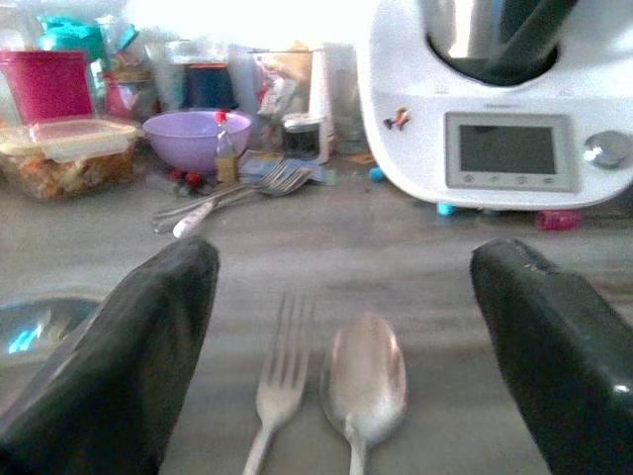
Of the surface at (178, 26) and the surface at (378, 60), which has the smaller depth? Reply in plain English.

It looks like the surface at (378, 60) is nearer.

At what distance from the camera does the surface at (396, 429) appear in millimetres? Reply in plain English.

Somewhere near 175 millimeters.

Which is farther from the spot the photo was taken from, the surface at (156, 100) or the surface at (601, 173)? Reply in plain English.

The surface at (156, 100) is farther.

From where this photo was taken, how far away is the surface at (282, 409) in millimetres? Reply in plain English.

Approximately 183 millimeters.

